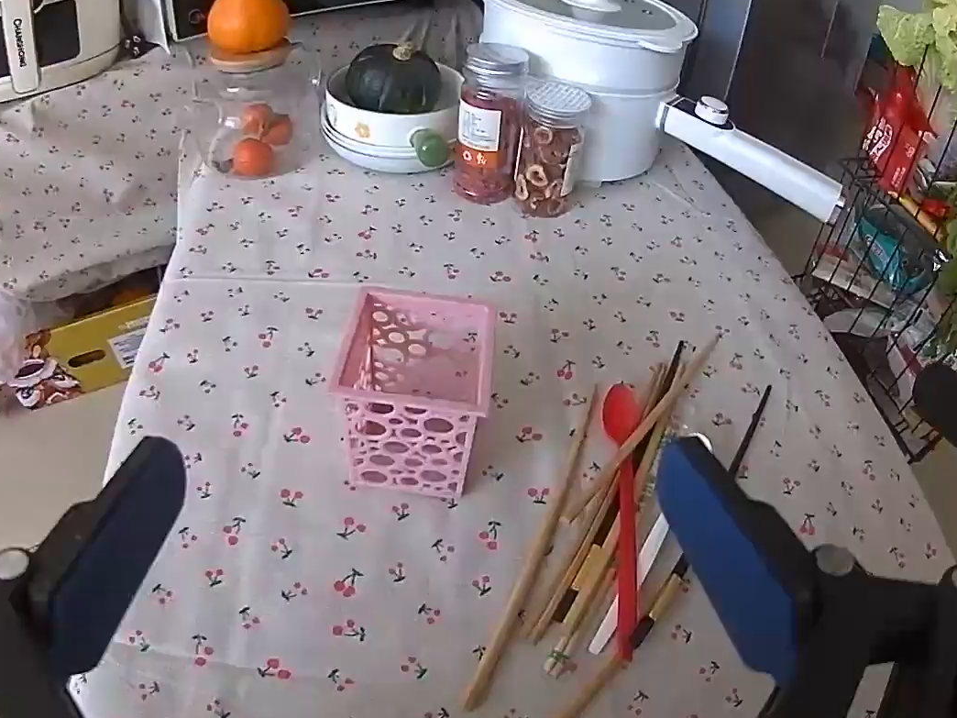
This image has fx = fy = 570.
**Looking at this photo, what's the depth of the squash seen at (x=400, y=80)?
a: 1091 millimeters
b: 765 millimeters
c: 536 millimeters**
c

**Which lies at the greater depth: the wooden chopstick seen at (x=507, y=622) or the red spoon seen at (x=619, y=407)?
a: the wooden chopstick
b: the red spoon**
b

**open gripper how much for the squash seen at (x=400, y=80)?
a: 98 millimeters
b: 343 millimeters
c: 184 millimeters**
a

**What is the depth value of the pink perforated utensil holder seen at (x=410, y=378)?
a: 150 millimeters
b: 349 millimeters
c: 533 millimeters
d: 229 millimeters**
b

